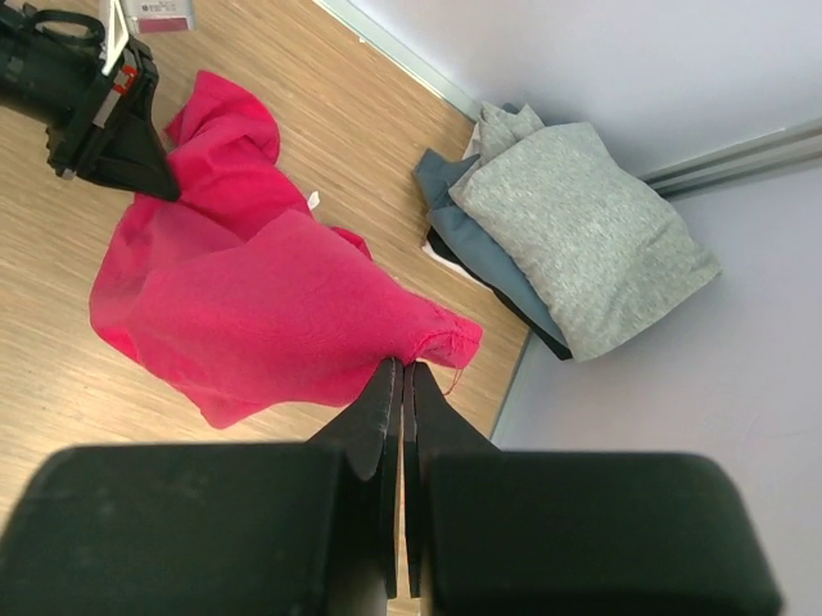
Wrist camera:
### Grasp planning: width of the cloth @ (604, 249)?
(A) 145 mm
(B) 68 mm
A

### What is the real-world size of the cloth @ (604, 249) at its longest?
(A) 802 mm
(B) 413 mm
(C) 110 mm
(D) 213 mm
D

